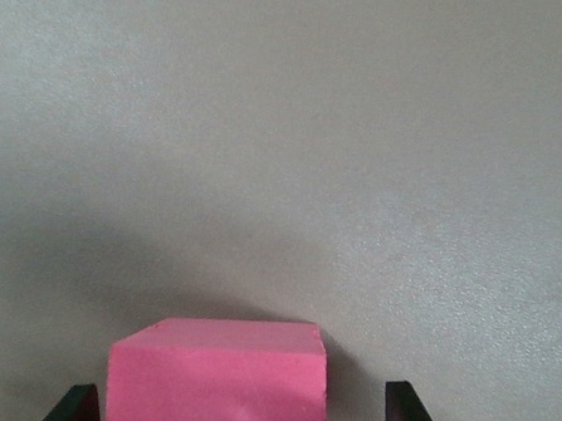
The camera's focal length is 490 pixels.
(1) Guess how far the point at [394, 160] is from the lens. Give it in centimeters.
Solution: 19.4 centimeters.
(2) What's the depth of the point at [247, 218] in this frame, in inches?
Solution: 7.6 inches.
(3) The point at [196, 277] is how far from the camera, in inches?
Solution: 7.5 inches.
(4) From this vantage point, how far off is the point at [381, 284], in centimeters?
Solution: 18.9 centimeters.
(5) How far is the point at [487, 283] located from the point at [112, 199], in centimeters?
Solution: 15.1 centimeters.
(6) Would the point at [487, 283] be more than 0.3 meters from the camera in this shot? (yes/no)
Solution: No.
